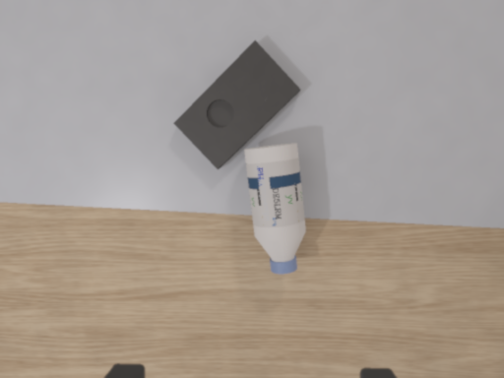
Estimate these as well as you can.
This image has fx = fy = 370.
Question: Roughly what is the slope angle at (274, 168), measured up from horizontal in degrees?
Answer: 4

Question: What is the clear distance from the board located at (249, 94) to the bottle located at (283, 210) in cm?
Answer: 0.6

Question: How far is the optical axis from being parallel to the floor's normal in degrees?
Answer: 10

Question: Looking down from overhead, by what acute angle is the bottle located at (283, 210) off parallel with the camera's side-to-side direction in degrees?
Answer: 83

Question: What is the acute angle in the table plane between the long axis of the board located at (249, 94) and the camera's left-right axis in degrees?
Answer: 44

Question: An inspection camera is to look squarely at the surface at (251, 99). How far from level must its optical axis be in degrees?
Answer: 90

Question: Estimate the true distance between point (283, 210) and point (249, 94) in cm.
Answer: 13.2

